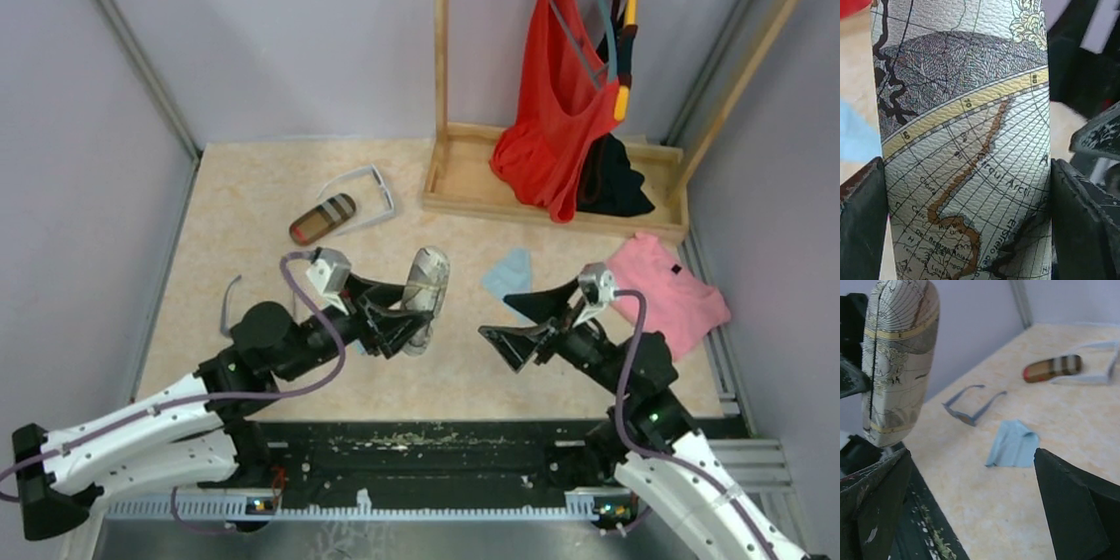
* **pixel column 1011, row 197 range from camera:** 12.9 centimeters
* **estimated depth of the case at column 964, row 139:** 12.2 centimeters
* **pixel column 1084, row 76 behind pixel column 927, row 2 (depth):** 19.0 centimeters
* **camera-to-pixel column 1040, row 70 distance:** 12.4 centimeters
